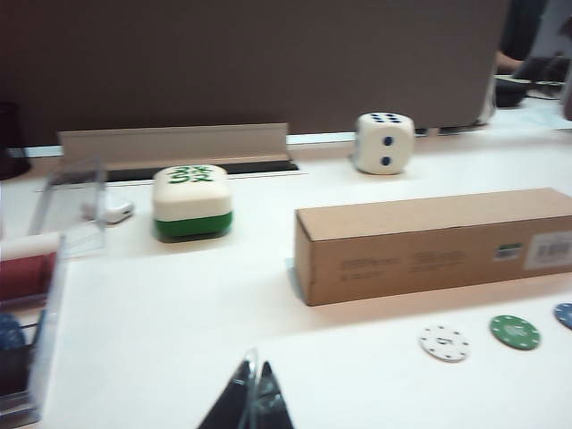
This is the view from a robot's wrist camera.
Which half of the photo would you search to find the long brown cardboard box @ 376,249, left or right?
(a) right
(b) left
a
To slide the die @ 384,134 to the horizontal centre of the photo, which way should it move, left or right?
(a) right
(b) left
b
